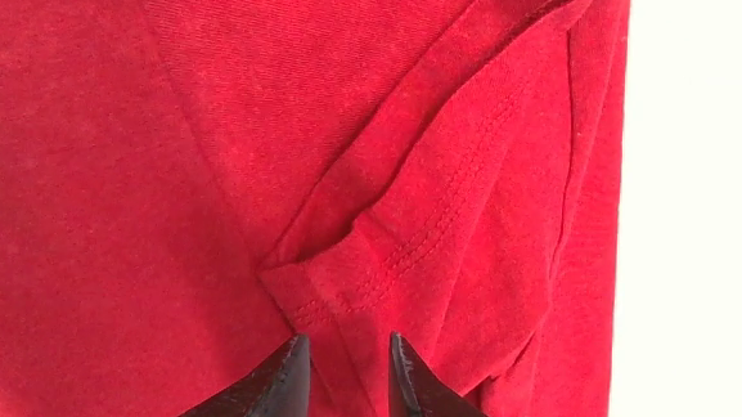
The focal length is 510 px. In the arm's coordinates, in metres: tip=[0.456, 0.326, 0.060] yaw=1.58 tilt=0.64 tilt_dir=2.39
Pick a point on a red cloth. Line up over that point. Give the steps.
Red cloth: at (202, 169)
Spot straight below the gripper: (312, 306)
Offset right in the picture ≈ -0.030 m
Offset up in the picture ≈ 0.048 m
Picture right, in the arm's axes = (cos(yaw), sin(yaw)) = (cos(1.58), sin(1.58)) = (-0.009, 1.000)
Picture up, in the arm's axes = (-sin(yaw), cos(yaw)) = (-1.000, -0.009)
Move = offset right × picture right + offset up × picture up = -0.030 × (-0.009, 1.000) + 0.048 × (-1.000, -0.009) = (-0.048, -0.030) m
Goal = tip + move = (0.456, 0.326) + (-0.048, -0.030) = (0.408, 0.296) m
Length of the move = √((-0.048)² + (-0.030)²) = 0.057 m
Lined up before moving (within 0.02 m)? 0.057 ≥ 0.02, so no
